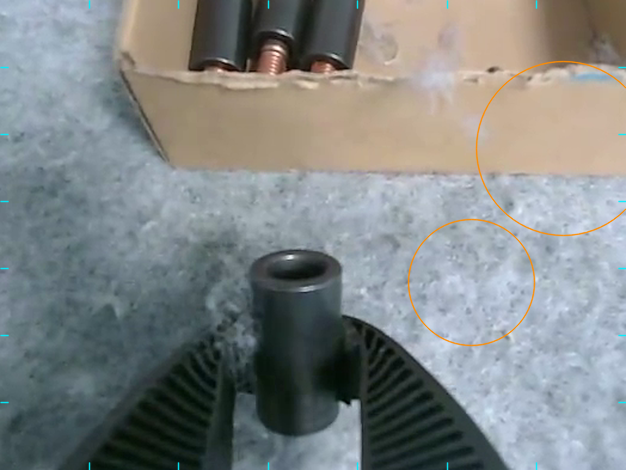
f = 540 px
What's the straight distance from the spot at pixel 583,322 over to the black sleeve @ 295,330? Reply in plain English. That's roughly 9.7 cm.
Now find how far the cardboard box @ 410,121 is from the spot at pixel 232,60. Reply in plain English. 6.6 cm
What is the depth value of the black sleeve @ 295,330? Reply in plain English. 10.3 cm or so.
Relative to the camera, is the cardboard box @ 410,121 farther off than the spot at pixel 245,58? no
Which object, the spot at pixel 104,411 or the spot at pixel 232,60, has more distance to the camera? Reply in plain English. The spot at pixel 232,60 is more distant.
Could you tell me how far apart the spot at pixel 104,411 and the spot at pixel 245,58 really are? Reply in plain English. Around 11.7 cm.
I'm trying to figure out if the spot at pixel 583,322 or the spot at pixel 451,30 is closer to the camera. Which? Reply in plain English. Closer: the spot at pixel 583,322
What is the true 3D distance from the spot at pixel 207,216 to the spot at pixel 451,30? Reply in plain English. It comes to 11.8 cm.
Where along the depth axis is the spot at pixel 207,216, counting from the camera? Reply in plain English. About 17.0 cm.
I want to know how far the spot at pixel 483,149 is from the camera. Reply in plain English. It's 16.1 cm away.
